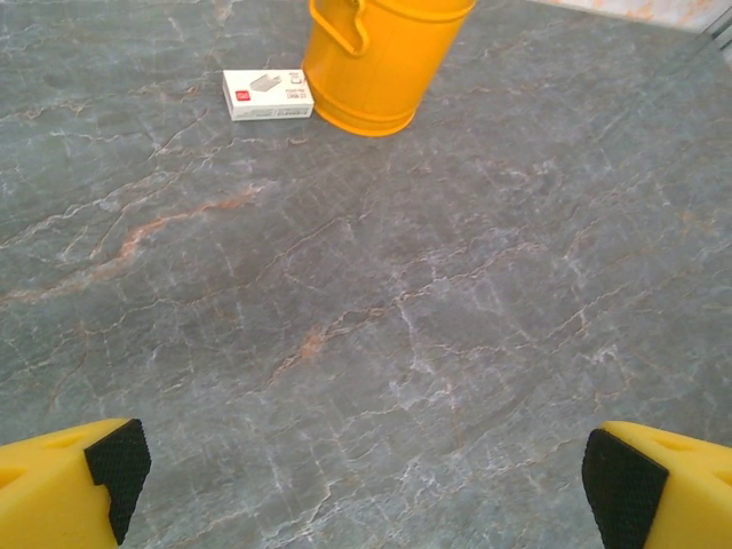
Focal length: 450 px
**Question:** what is distance of the point at [585, 108] to the camera
No need to be exact. Tell me briefly.
**Answer:** I'd say 42 centimetres.

**Question:** Checking: how far is the point at [93, 363] from my camera right now? No need to be exact. Tell me briefly.
**Answer:** Its depth is about 22 centimetres.

**Question:** How distant is the point at [585, 108] from the point at [399, 474]? No need to be exact. Tell me briefly.
**Answer:** Looks like 37 centimetres.

**Question:** Measure the point at [98, 351] to the point at [670, 130], straight line. No need to be exact. Tell me briefly.
**Answer:** About 53 centimetres, straight-line.

**Question:** Estimate the distance between the camera and the point at [670, 130]. No need to be exact. Tell me briefly.
**Answer:** It's about 45 centimetres away.

**Question:** Give me the range from the camera to the point at [176, 400]. No need to be exact. Tell me briefly.
**Answer:** 22 centimetres or so.

